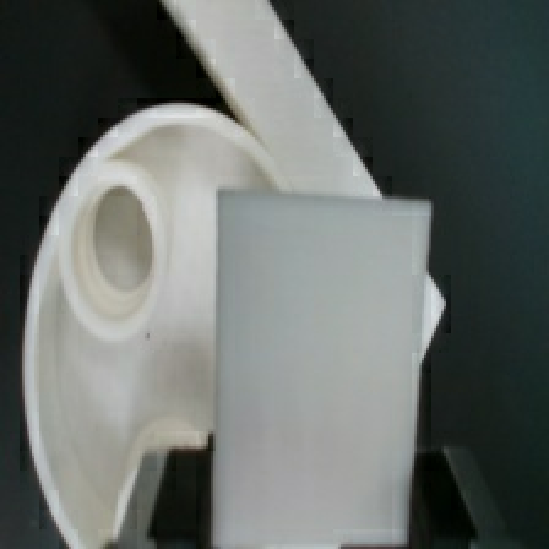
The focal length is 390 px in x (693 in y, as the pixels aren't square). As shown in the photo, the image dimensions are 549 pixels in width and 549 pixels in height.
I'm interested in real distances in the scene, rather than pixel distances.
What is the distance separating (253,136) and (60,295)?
0.073 metres

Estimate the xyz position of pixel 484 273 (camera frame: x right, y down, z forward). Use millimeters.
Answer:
(100, 1, 188)

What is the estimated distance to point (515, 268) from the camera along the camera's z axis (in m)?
0.192

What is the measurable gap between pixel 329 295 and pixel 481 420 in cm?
13.7

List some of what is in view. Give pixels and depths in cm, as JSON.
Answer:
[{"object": "leg", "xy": [319, 344], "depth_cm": 10.2}, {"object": "seat", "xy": [87, 393], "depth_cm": 14.7}, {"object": "round socket", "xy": [118, 246], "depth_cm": 14.6}]

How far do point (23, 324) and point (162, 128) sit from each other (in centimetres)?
7.0

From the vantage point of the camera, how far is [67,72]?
0.142m

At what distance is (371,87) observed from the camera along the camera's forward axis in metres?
0.166

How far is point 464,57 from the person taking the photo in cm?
17.4

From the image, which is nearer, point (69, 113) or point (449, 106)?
point (69, 113)

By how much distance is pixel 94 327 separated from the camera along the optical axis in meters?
0.132

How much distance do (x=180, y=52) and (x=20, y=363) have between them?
0.301ft

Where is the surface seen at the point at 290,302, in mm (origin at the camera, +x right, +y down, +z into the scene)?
(3, 5, 101)

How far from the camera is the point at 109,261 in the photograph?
14.6 cm

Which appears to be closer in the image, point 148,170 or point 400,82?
point 148,170

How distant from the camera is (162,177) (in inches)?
5.66

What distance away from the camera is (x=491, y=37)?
17.6 centimetres
